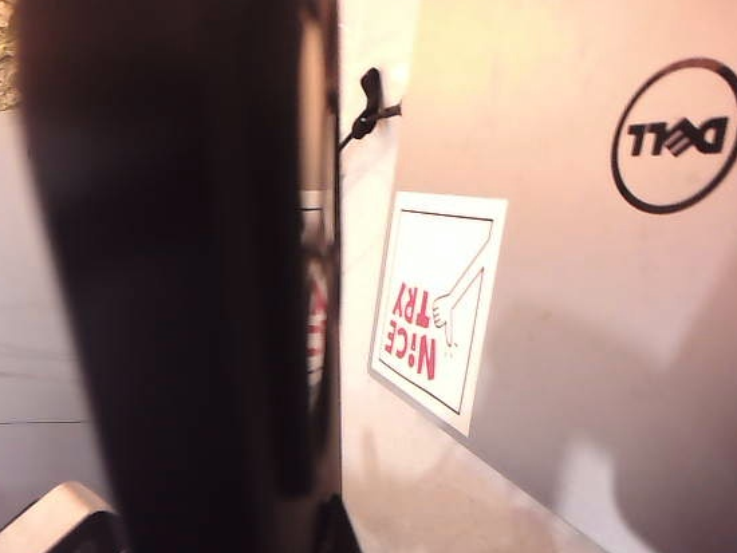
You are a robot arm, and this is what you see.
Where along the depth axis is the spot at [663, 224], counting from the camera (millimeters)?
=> 160 mm.
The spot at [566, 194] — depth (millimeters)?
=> Its depth is about 194 mm.
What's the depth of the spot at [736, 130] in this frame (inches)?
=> Estimated at 5.7 in.
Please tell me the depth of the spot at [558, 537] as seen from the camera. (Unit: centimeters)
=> The camera is 21.3 cm from the spot at [558, 537].
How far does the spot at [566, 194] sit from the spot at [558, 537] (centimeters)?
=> approx 11.8 cm
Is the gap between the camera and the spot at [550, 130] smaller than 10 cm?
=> No
